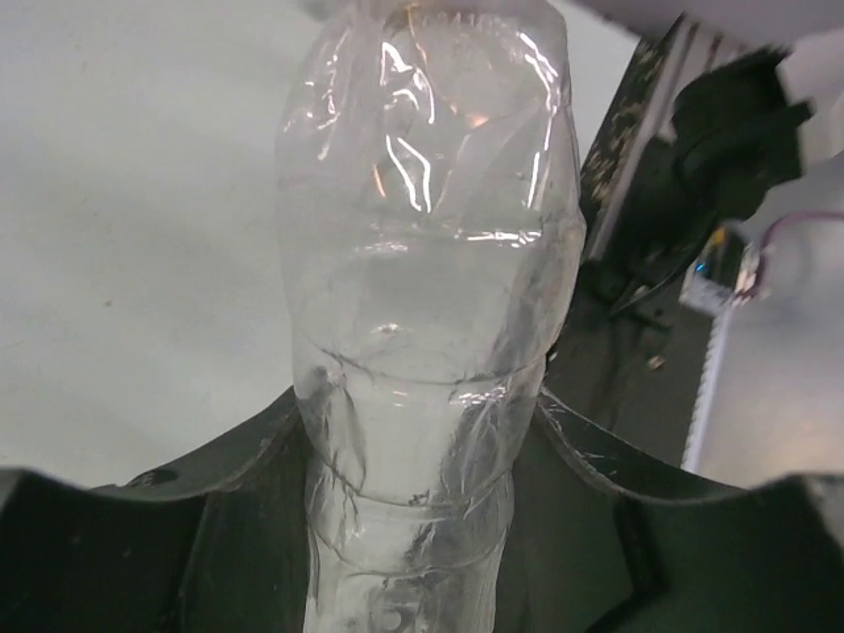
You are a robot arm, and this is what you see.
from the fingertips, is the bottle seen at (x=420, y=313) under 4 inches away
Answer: yes
